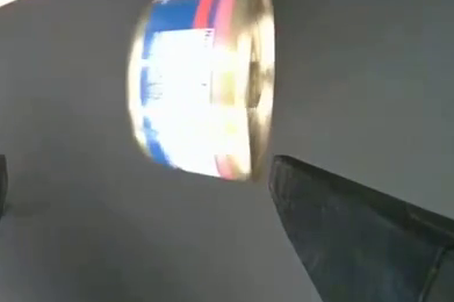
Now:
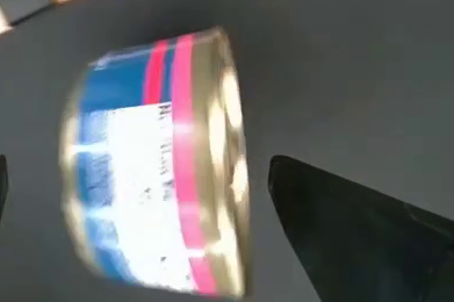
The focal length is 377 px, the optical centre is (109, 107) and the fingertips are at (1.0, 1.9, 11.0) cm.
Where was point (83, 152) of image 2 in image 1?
[146, 64]
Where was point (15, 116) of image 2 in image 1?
[89, 41]
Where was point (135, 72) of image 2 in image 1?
[188, 9]
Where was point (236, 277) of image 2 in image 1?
[246, 163]
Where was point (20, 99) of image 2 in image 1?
[93, 28]
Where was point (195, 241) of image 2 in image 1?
[219, 143]
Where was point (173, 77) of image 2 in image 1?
[215, 16]
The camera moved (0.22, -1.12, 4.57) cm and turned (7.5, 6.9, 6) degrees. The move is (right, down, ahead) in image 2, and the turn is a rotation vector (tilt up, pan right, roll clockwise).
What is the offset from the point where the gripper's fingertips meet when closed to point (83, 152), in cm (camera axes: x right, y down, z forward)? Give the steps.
In image 1: (146, 64)
Lens distortion: small
With the camera's turn undone = (146, 64) rotated by (-7.5, -6.9, -6) degrees = (98, 112)
Parallax in y = 112 - 152 = -40 px
Pixels from centre = 112 - 107 = 5 px
Depth = (focal length * move down - pixels from centre * move ahead) / parallax = (377 * (-1.12) - 5 * 4.57) / (-40) = (-422.24 - 22.85) / (-40) = -445.09 / (-40) = 11.1 cm
Right of the camera = (x - centre x) * depth / focal length = (83 - 109) * 11.1 / 377 = -0.8 cm
Down from the camera = (y - centre y) * depth / focal length = (152 - 107) * 11.1 / 377 = 1.3 cm
From the fingertips = (right, down, depth) - fingertips = (-0.8, 1.3, 11.1) - (1.0, 1.9, 11.0) = (-1.8, -0.6, 0.1) cm
Is that point where the fingertips would close? yes
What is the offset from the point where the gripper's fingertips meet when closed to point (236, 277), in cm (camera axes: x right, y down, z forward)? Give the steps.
In image 1: (246, 163)
Lens distortion: small
With the camera's turn undone = (246, 163) rotated by (-7.5, -6.9, -6) degrees = (207, 199)
Parallax in y = 199 - 277 = -78 px
Pixels from centre = 199 - 107 = 92 px
Depth = (focal length * move down - pixels from centre * move ahead) / parallax = (377 * (-1.12) - 92 * 4.57) / (-78) = (-422.24 - 420.44) / (-78) = -842.68 / (-78) = 10.8 cm
Right of the camera = (x - centre x) * depth / focal length = (236 - 109) * 10.8 / 377 = 3.6 cm
Down from the camera = (y - centre y) * depth / focal length = (277 - 107) * 10.8 / 377 = 4.9 cm
From the fingertips = (right, down, depth) - fingertips = (3.6, 4.9, 10.8) - (1.0, 1.9, 11.0) = (2.6, 3.0, -0.2) cm
Is that point where the fingertips would close? no
